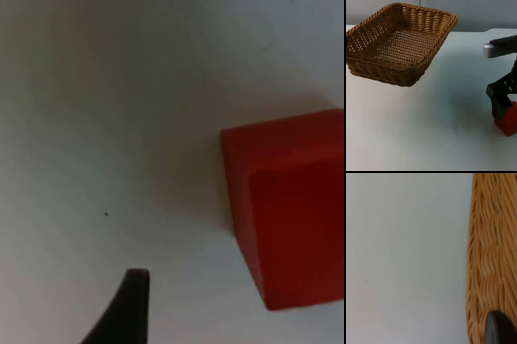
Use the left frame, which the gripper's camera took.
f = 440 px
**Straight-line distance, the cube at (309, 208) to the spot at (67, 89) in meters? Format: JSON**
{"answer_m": 0.105}

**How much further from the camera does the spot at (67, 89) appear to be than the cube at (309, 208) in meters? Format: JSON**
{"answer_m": 0.039}

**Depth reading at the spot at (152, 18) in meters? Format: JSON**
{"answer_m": 0.174}

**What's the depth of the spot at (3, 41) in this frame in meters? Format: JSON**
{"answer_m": 0.172}

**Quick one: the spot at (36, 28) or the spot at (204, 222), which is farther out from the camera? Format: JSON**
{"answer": "spot at (204, 222)"}

